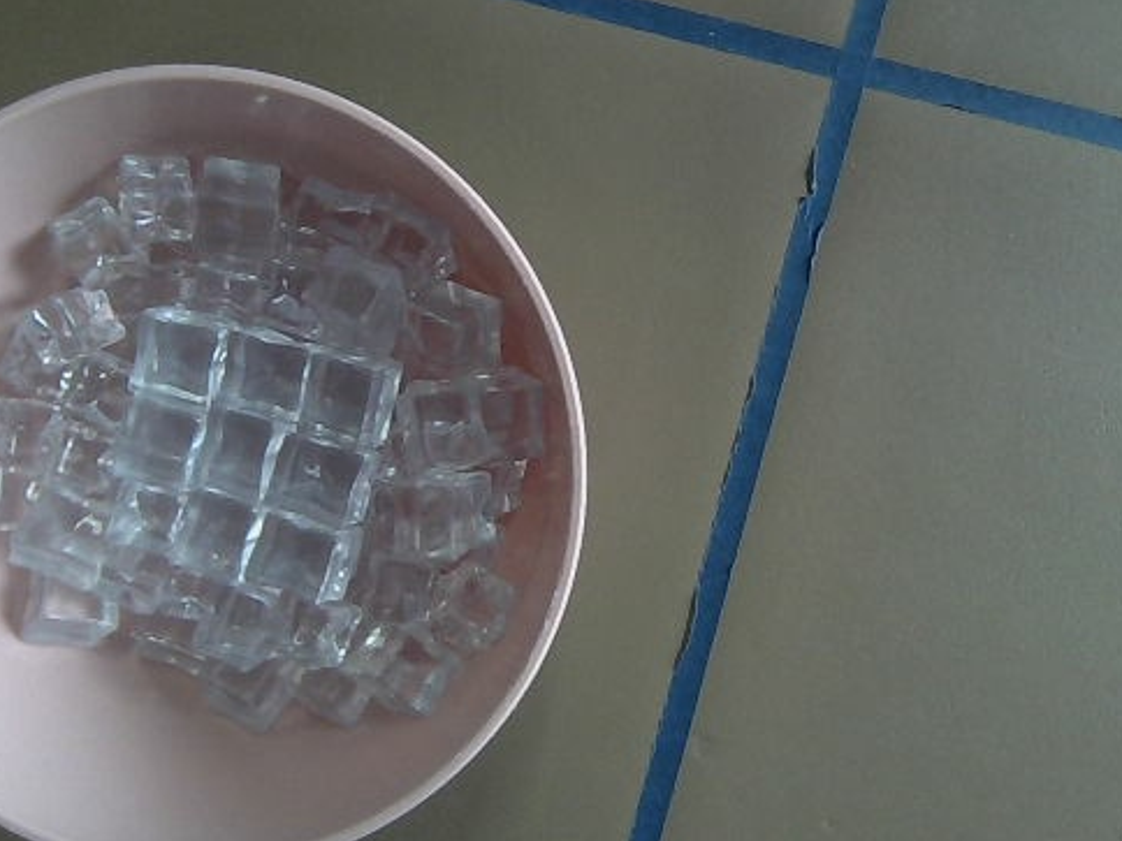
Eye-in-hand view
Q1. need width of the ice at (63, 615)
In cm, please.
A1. 1.8cm

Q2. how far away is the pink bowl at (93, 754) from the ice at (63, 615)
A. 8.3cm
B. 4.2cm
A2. B. 4.2cm

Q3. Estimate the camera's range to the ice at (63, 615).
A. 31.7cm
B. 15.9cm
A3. A. 31.7cm

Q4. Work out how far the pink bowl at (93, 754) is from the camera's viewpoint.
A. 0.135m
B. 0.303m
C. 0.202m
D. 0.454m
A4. B. 0.303m

